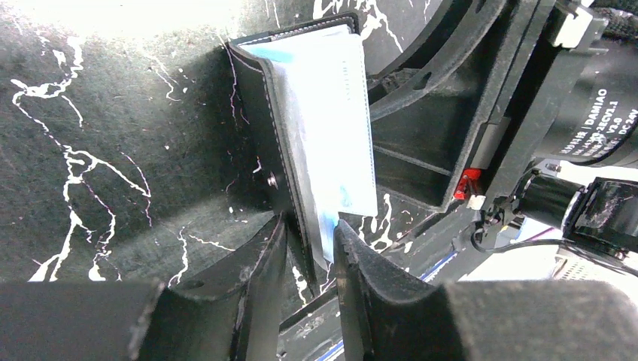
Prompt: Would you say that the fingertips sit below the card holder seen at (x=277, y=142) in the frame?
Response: yes

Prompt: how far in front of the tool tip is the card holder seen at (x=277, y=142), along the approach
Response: around 12 millimetres

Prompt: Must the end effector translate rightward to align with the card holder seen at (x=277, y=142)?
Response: no

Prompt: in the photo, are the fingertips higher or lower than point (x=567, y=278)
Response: higher

